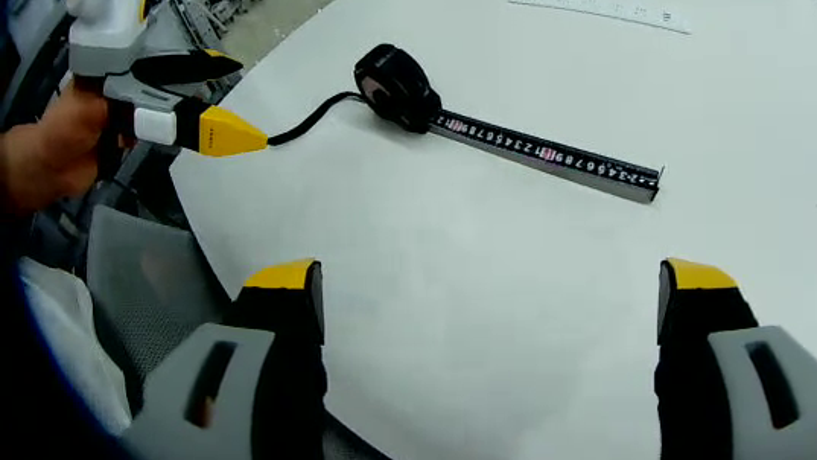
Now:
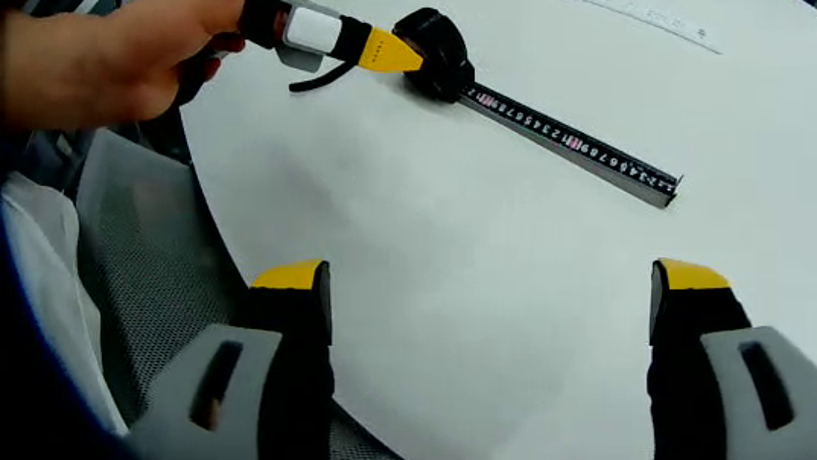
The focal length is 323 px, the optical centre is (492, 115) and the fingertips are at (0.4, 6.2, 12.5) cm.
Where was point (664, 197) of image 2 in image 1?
[647, 192]
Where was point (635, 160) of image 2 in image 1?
[612, 161]
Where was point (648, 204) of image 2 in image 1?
[632, 202]
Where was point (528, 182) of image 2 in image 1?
[507, 199]
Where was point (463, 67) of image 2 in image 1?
[427, 97]
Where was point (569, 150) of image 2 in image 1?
[544, 161]
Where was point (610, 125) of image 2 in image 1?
[579, 130]
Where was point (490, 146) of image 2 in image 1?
[467, 169]
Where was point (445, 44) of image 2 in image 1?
[404, 77]
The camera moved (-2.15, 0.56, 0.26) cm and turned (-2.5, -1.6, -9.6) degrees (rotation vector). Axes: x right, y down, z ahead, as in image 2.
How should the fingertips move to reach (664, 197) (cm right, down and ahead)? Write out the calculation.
Match in image 1: (647, 192)
Lens distortion: too large to triangulate
Depth ≈ 24.1 cm
Right of the camera ≈ 14.7 cm
Down from the camera ≈ 7.0 cm
From the fingertips = (right, down, depth) - fingertips = (14.7, 7.0, 24.1) - (0.4, 6.2, 12.5) = (14.3, 0.8, 11.6) cm
Is that point where the fingertips would close? no
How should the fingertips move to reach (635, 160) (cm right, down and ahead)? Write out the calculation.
Match in image 1: (612, 161)
Lens distortion: too large to triangulate
Depth ≈ 26.4 cm
Right of the camera ≈ 12.6 cm
Down from the camera ≈ 4.0 cm
From the fingertips = (right, down, depth) - fingertips = (12.6, 4.0, 26.4) - (0.4, 6.2, 12.5) = (12.2, -2.2, 13.9) cm
Is that point where the fingertips would close? no
